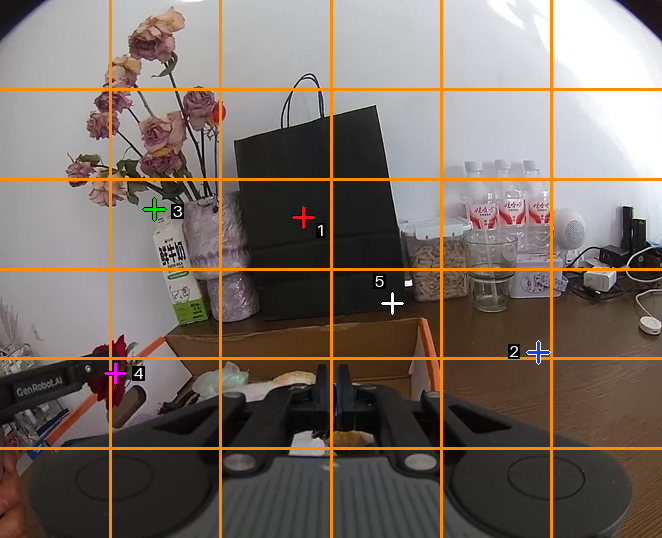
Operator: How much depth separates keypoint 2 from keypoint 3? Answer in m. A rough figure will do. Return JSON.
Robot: {"estimate_m": 0.33}
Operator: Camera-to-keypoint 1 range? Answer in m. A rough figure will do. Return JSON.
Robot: {"estimate_m": 0.49}
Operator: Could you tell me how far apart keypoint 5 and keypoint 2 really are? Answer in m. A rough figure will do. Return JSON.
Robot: {"estimate_m": 0.25}
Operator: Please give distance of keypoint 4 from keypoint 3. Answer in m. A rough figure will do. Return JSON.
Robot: {"estimate_m": 0.62}
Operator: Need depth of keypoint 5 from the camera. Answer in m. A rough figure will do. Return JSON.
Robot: {"estimate_m": 0.50}
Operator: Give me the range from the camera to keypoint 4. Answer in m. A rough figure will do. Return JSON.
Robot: {"estimate_m": 0.15}
